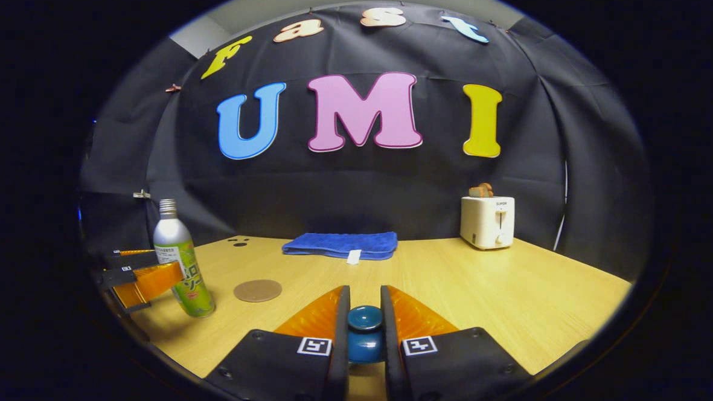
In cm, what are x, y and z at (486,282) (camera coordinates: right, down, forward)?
(26.0, 18.5, 29.1)

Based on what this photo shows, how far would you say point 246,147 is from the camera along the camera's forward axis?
64.6 cm

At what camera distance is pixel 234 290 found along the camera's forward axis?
0.952 ft

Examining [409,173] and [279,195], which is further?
[279,195]

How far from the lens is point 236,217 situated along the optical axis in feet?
2.477

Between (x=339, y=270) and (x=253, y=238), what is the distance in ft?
1.774

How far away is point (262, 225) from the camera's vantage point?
75.8 centimetres

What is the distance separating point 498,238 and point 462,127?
43.6 centimetres

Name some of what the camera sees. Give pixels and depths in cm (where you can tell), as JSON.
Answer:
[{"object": "bottle", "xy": [182, 259]}, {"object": "folded blue towel", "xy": [340, 244], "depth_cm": 61.5}, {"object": "table", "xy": [520, 296]}, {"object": "white toaster", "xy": [487, 221], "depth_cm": 46.4}, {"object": "coaster", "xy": [258, 290], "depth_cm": 30.4}, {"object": "blue teacup lid", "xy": [364, 317], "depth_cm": 9.3}]

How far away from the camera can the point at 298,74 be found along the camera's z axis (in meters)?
0.565

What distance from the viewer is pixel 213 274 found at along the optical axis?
356 mm

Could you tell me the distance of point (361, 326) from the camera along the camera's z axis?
85mm

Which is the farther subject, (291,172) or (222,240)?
(222,240)

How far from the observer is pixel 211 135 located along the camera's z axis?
2.095 ft

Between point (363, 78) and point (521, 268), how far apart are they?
80.0 cm

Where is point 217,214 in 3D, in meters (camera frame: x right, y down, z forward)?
(-0.674, 0.072, 0.759)

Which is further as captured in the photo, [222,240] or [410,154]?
[222,240]

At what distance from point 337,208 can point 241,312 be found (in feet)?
1.724
